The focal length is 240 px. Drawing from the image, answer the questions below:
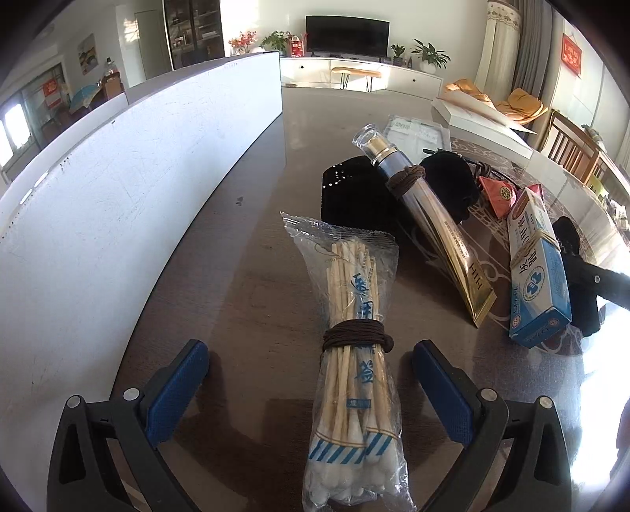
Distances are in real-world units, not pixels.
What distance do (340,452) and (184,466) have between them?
0.089 meters

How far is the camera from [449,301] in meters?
0.136

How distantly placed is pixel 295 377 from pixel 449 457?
97 mm

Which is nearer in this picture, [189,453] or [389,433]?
[389,433]

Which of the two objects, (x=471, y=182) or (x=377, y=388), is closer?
(x=377, y=388)

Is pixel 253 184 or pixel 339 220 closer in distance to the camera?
pixel 339 220

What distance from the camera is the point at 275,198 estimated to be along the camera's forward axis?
193mm

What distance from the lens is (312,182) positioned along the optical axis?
20.4cm

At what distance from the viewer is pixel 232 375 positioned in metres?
0.115

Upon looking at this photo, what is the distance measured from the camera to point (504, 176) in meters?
0.190

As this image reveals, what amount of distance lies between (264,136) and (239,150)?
58mm

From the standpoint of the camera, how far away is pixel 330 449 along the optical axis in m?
0.062

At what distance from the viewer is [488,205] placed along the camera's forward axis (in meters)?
0.194

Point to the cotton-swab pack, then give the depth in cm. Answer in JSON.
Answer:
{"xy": [354, 355], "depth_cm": 8.6}

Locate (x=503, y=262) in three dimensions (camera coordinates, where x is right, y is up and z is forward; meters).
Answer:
(0.161, 0.009, 0.153)

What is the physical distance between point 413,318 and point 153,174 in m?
0.182

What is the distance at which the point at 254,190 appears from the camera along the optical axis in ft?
0.655

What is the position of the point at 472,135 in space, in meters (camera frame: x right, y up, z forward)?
(0.300, 0.253, 0.314)
